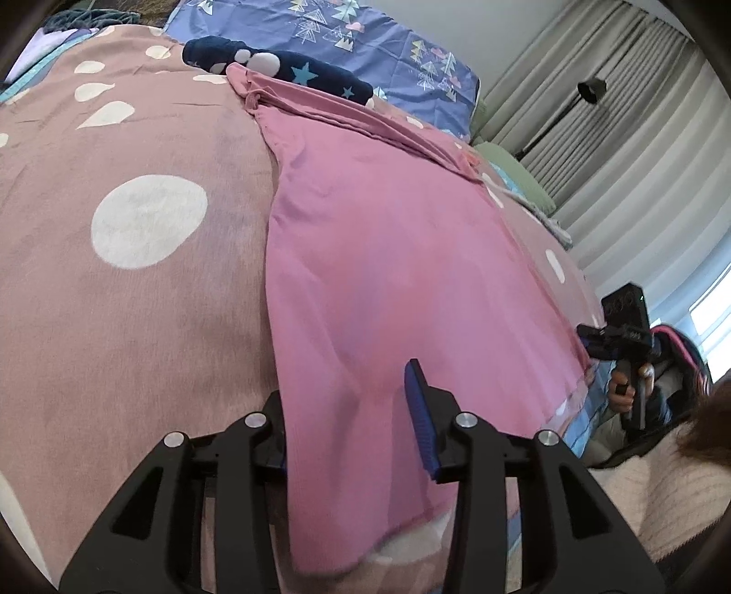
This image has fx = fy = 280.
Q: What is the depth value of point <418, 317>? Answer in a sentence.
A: The camera is separated from point <418, 317> by 16.4 cm.
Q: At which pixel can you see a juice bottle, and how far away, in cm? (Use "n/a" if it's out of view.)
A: n/a
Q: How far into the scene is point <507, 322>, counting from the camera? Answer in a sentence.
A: In camera coordinates, point <507, 322> has a depth of 21.8 cm.
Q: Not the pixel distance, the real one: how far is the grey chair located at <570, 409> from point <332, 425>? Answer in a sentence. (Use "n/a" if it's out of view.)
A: n/a
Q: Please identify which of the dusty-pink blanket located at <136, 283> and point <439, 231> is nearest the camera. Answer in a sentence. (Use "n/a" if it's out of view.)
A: Comparing how far the dusty-pink blanket located at <136, 283> and point <439, 231> are from the camera, the nearer is the dusty-pink blanket located at <136, 283>.
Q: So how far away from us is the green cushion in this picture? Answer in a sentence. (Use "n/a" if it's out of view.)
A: In camera coordinates, the green cushion has a depth of 108.7 cm.
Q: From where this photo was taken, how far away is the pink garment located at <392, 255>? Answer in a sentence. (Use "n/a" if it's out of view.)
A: The depth of the pink garment located at <392, 255> is 18.5 cm.
